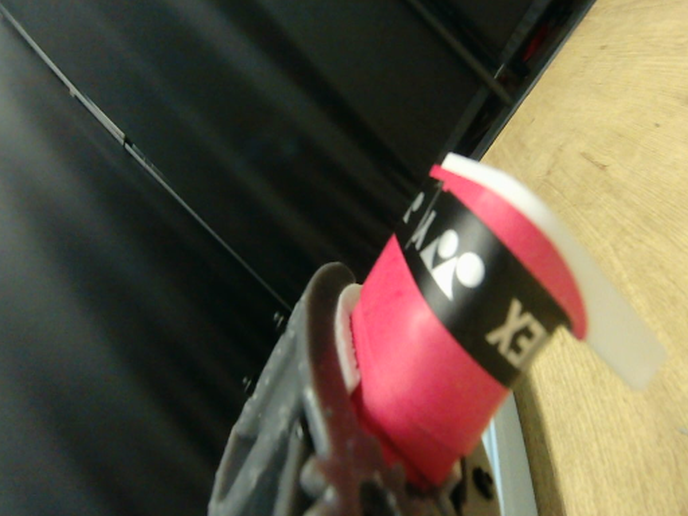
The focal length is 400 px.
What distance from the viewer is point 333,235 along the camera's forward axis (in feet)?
2.06

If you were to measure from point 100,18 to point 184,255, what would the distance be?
384 millimetres

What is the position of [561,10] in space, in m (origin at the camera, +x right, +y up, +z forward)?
(0.261, 0.298, 0.449)

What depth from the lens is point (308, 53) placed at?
0.51 metres

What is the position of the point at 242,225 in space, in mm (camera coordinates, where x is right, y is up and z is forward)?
(-172, 52, 648)

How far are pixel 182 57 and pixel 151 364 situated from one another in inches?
17.27

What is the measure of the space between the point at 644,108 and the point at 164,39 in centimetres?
58.5

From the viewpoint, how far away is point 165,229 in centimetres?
64.0

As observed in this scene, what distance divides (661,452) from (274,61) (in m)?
0.55

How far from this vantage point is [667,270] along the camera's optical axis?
0.18 metres

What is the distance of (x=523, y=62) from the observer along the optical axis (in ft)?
1.60

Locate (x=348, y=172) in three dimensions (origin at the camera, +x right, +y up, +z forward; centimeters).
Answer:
(0.5, 12.7, 58.6)

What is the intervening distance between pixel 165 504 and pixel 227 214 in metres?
0.40

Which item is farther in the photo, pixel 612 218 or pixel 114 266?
pixel 114 266

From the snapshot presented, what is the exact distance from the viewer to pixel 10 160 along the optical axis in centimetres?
62.3

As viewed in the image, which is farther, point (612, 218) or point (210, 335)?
point (210, 335)

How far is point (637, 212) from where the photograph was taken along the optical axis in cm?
21.4

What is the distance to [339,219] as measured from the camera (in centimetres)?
61.8

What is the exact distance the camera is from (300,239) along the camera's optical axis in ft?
2.10
